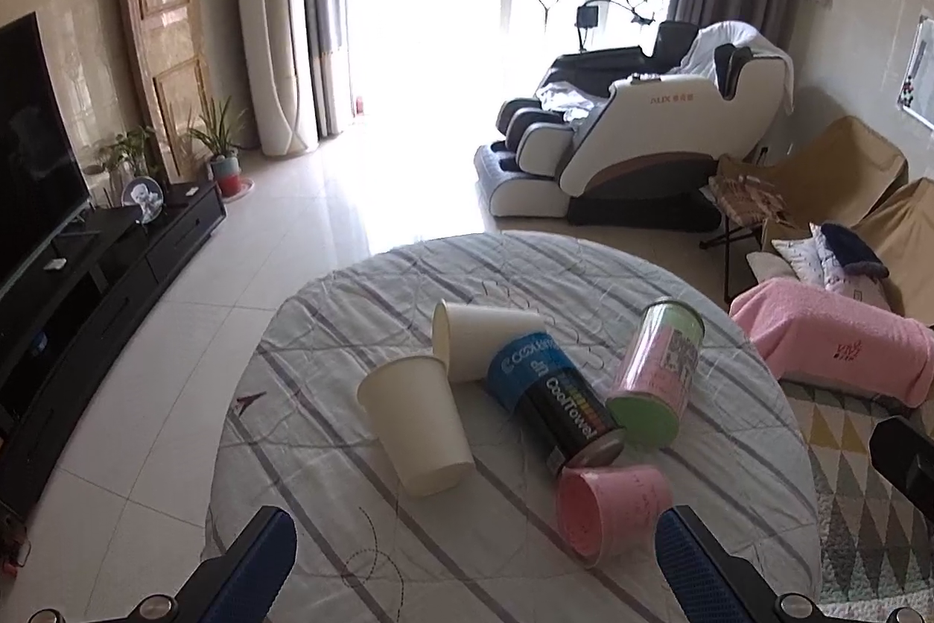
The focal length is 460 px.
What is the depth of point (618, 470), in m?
0.298
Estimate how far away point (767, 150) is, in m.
2.012
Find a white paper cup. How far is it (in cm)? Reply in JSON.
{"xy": [406, 399], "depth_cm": 32.0}
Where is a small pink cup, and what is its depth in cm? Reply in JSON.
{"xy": [608, 510], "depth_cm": 27.1}
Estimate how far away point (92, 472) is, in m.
1.028
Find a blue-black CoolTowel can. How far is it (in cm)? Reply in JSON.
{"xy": [534, 378], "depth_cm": 34.3}
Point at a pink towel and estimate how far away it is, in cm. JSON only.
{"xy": [807, 331], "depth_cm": 76.3}
